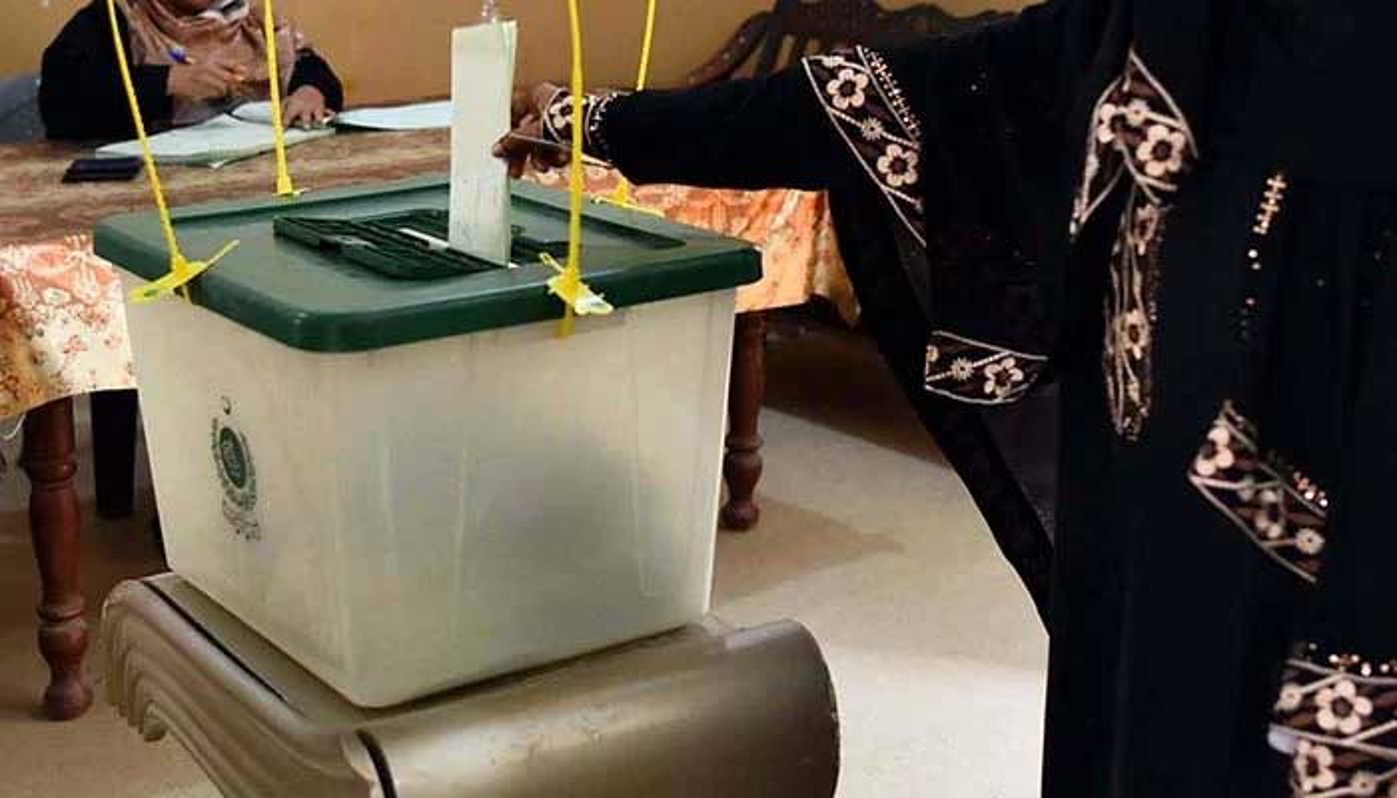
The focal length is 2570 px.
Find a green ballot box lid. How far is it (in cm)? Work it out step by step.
Location: (412, 268)
Edges: (100, 256), (759, 262)
Size in pixels = √((759 - 100)² + (262 - 256)²) = 659 px
Actual size ≈ 53.6 cm
Distance from the camera = focal length × actual size / size in pixels = 2570 × 53.6 / 659 = 209.0 cm
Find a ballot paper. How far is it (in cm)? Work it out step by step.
Location: (479, 138)
Edges: (477, 256), (483, 24)
Size in pixels = √((483 - 477)² + (256 - 24)²) = 232 px
Actual size ≈ 19.0 cm
Distance from the camera = focal length × actual size / size in pixels = 2570 × 19.0 / 232 = 210.5 cm
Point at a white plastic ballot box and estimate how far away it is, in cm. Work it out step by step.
Location: (432, 431)
Edges: (144, 390), (719, 467)
Size in pixels = √((719 - 144)² + (467 - 390)²) = 580 px
Actual size ≈ 47.0 cm
Distance from the camera = focal length × actual size / size in pixels = 2570 × 47.0 / 580 = 208.3 cm
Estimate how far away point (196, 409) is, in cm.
217.3
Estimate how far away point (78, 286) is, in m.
3.17
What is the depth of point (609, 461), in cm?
211.5
